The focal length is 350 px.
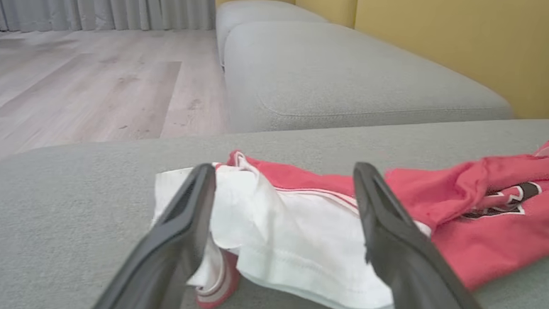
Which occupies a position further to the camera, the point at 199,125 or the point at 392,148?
the point at 199,125

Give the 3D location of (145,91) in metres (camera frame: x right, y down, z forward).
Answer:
(-0.642, -0.317, 1.731)

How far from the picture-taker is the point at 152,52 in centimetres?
247.5

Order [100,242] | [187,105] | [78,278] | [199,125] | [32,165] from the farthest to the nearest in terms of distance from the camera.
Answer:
[187,105] → [199,125] → [32,165] → [100,242] → [78,278]

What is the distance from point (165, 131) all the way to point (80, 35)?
236.8 centimetres

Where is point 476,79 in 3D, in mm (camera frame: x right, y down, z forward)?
(512, -192, 853)

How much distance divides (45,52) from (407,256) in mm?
3014

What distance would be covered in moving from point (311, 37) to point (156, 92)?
90.1 centimetres

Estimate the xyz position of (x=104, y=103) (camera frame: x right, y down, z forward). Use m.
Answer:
(-0.768, -0.234, 1.578)

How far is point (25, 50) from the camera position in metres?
2.488

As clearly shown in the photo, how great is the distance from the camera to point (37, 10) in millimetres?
3154

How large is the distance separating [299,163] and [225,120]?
1.084m

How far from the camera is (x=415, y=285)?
67mm

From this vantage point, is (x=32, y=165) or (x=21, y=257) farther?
(x=32, y=165)

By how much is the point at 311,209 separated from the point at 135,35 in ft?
10.982

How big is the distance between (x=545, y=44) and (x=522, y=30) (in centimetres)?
7.0

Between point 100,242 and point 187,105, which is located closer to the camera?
point 100,242

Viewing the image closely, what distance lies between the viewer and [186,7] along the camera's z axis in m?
3.365

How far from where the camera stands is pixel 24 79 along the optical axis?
1.877 m

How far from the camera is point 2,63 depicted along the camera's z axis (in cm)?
215.1

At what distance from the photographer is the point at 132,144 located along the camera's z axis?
422 millimetres

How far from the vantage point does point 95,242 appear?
0.264 meters

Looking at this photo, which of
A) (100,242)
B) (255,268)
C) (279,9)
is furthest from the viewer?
(279,9)
